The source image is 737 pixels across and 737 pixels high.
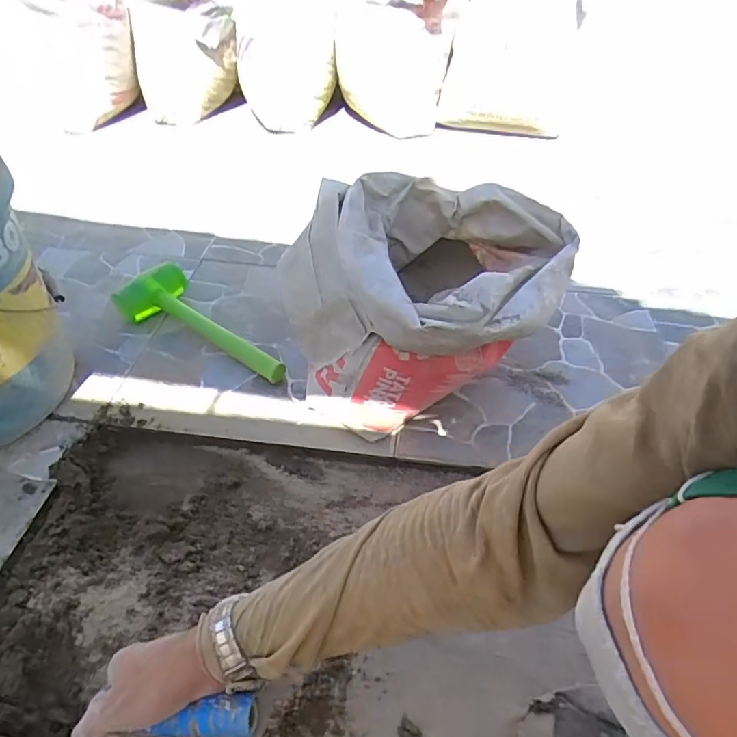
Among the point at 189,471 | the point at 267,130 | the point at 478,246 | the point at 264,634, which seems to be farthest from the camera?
the point at 267,130

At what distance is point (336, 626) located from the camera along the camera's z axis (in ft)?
1.248

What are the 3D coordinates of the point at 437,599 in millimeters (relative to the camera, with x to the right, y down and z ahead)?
(48, 161, 365)

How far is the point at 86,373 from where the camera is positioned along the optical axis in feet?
2.507

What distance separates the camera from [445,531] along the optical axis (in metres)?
0.356

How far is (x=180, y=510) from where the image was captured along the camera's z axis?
630 millimetres

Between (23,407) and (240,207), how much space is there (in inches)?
42.38

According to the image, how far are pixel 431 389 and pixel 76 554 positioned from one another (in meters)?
0.444

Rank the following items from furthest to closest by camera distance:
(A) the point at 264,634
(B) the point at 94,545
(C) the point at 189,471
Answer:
(C) the point at 189,471 → (B) the point at 94,545 → (A) the point at 264,634

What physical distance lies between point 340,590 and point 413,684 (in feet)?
0.692

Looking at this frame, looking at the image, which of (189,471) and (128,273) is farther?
(128,273)

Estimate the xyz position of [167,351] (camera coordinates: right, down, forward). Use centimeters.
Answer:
(-30.5, -2.5, 79.4)

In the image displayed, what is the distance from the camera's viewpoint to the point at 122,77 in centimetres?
134.8

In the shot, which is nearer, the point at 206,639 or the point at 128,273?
the point at 206,639

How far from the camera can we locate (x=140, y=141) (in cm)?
142.4

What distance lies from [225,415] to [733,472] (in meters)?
0.609

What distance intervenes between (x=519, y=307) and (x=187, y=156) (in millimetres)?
1221

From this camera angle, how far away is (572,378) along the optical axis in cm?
76.8

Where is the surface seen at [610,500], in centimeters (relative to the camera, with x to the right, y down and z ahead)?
(12.1, 6.6, 26.3)

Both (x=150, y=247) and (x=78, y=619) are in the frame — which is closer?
(x=78, y=619)

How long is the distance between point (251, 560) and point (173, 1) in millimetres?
1337

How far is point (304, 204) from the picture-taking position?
5.191 ft

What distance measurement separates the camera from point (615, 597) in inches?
8.07
